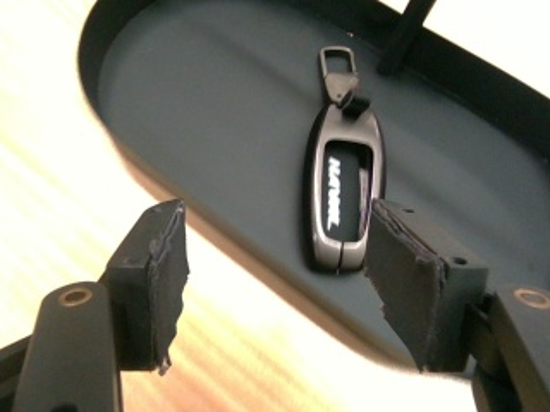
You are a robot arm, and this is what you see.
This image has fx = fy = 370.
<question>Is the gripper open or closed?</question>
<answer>The gripper is open.</answer>
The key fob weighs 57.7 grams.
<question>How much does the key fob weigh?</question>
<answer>The key fob weighs 57.7 grams.</answer>
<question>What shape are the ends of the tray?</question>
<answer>Rounded</answer>
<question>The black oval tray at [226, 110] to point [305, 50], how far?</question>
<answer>2.6 inches.</answer>
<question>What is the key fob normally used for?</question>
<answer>It is used to lock, unlock and start a car.</answer>
